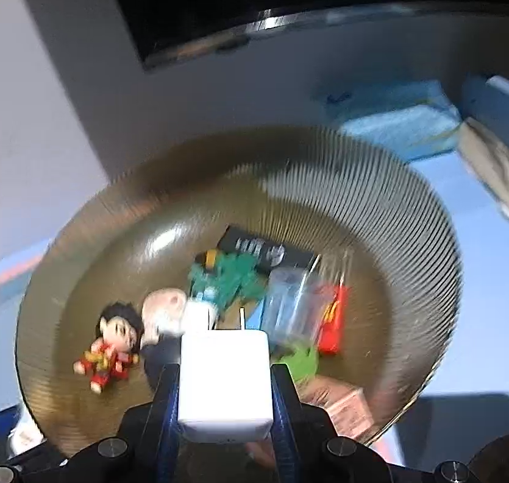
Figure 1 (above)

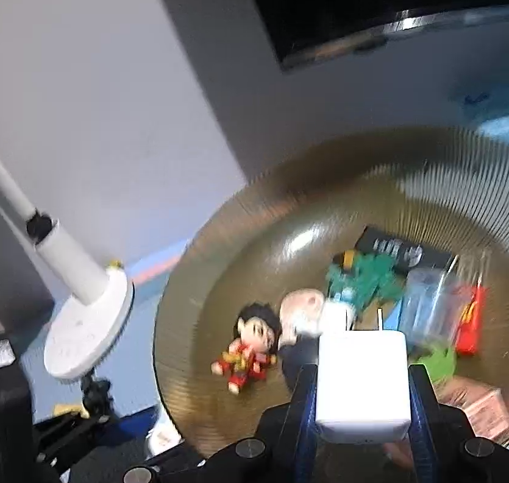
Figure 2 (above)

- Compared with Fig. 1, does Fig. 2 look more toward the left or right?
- left
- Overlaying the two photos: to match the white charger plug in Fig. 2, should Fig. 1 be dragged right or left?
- right
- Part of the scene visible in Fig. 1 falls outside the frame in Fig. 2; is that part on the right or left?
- right
